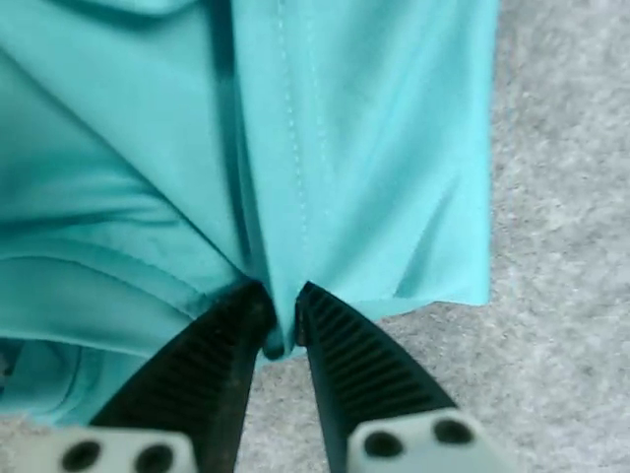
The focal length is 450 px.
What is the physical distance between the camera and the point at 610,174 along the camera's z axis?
13.2 centimetres

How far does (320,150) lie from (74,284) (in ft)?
0.268

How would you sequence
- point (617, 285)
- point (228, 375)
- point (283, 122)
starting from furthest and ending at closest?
point (617, 285) > point (283, 122) > point (228, 375)

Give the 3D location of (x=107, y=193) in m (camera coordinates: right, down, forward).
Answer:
(-0.058, -0.011, 0.129)

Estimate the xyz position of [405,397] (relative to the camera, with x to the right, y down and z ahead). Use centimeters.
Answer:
(1.9, 3.2, 8.7)

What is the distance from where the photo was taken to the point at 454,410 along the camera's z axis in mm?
82

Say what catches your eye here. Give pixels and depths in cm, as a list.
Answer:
- teal shirt (345, 148): 12.5 cm

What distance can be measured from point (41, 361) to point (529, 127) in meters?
0.157

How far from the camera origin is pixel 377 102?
0.120 meters

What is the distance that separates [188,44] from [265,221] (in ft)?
0.164

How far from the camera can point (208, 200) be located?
13.0 centimetres

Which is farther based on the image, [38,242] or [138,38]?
[38,242]

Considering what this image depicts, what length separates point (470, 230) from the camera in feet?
0.434

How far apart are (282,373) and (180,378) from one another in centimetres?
8.0

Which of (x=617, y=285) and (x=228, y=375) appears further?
(x=617, y=285)

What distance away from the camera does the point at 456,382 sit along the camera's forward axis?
16.8 centimetres

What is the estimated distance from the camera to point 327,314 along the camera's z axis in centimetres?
11.7

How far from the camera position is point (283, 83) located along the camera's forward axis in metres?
0.116
